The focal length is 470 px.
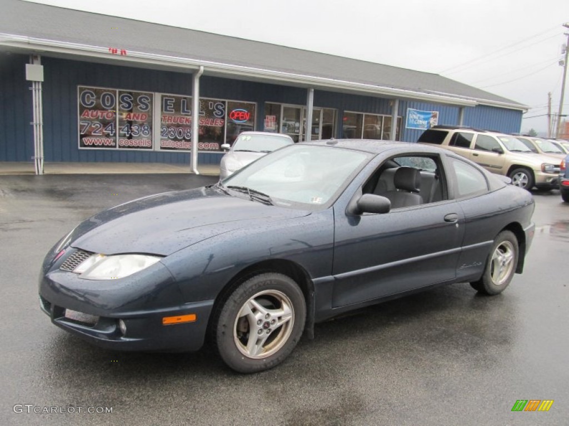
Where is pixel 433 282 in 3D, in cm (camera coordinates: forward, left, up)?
(414, -132, -61)

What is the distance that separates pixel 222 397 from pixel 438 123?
77.8ft

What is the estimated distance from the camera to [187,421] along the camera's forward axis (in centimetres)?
255

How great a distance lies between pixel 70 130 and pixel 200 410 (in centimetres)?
1433

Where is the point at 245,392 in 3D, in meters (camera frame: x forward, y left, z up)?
(2.87, 0.24, -1.11)

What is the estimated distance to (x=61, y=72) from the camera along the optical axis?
1449 cm

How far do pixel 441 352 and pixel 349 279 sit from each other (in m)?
0.94

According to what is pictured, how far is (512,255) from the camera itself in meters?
4.98

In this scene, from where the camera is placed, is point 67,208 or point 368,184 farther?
point 67,208

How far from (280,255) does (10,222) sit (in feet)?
18.9

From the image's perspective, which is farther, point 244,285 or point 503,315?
point 503,315

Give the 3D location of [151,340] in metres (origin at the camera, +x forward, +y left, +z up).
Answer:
(2.74, 0.78, -0.75)

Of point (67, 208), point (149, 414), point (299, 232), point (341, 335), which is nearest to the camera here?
point (149, 414)

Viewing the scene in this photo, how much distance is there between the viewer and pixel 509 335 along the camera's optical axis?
3982 millimetres

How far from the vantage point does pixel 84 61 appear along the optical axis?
48.0 feet

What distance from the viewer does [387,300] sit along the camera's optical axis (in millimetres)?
3869

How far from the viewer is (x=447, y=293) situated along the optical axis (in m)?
5.02

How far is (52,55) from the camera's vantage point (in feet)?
40.1

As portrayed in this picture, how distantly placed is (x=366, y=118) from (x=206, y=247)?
2018 cm

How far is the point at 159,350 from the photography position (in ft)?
9.20

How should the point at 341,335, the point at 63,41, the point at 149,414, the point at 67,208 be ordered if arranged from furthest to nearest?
the point at 63,41 > the point at 67,208 > the point at 341,335 > the point at 149,414

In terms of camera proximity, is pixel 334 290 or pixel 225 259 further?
pixel 334 290

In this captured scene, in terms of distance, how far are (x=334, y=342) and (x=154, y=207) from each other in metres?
1.74
